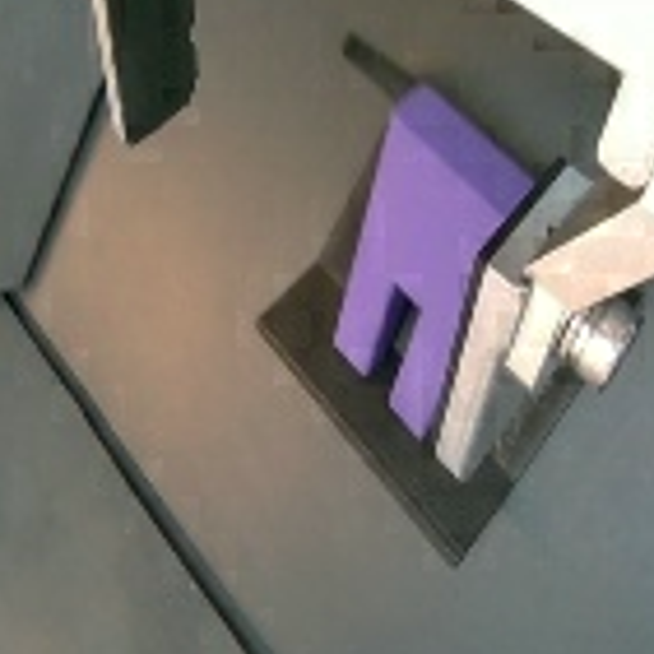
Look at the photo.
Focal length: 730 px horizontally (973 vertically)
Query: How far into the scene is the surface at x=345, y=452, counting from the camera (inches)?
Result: 14.1
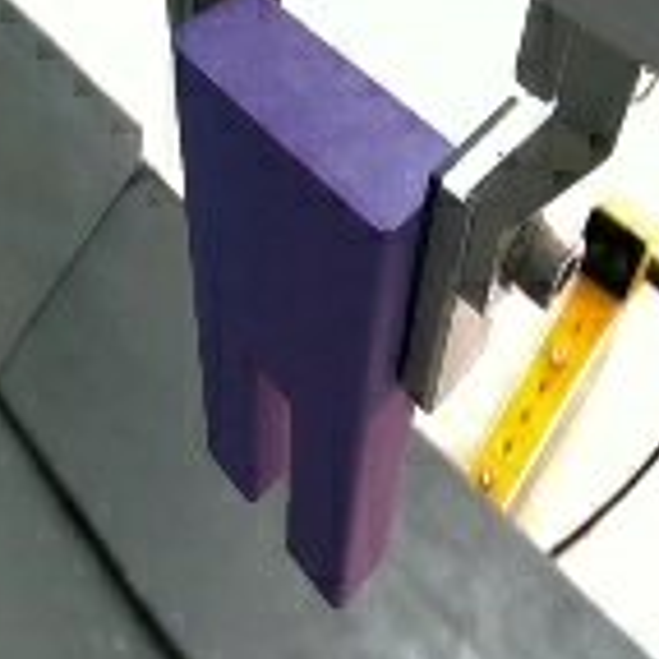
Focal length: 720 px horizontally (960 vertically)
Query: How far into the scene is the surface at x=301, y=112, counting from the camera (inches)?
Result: 4.8
